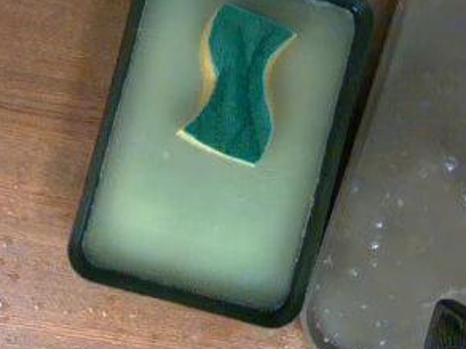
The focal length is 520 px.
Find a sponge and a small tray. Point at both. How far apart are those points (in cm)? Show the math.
Sponge: pixel (238, 86), depth: about 41.8 cm
Small tray: pixel (88, 202), depth: about 43.2 cm
Gap in the image plane: about 15.5 cm
Depth gap = 43.2 - 41.8 = 1.4 cm
Straight-line distance = sqrt(gap in the image plane^2 + depth gap^2) = sqrt(15.5^2 + 1.4^2) = 15.6 cm
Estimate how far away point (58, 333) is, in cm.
43.6
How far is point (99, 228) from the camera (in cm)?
43.5
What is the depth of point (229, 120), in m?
0.415
